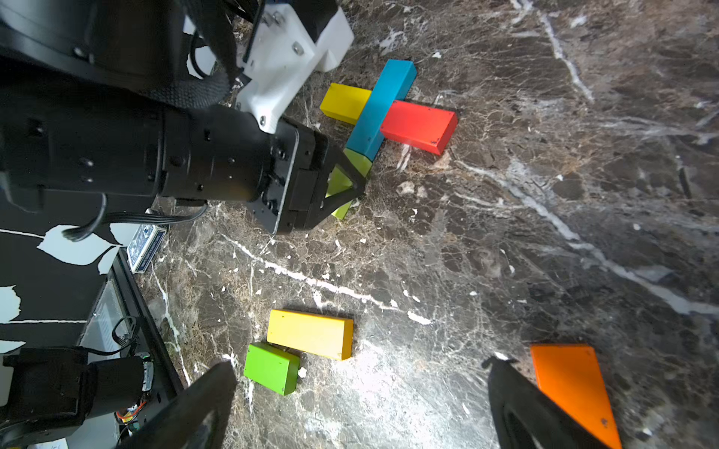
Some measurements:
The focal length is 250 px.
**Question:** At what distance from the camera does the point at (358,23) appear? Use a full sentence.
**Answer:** The distance between the camera and the point at (358,23) comes out to 30.1 centimetres.

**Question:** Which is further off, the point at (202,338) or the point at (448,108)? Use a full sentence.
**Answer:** Of the point at (202,338) and the point at (448,108), the one sitting further away is the point at (202,338).

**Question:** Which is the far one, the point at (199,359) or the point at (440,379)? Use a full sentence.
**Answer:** Between the point at (199,359) and the point at (440,379), the object deeper in the scene is the point at (199,359).

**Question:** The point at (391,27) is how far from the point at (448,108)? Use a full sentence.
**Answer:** A straight line from the point at (448,108) to the point at (391,27) would be 12.7 centimetres long.

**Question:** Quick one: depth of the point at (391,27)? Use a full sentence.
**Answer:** Measured from the camera, the point at (391,27) is 27.3 centimetres away.

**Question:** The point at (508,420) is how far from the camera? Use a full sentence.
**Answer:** Measured from the camera, the point at (508,420) is 8.2 centimetres away.

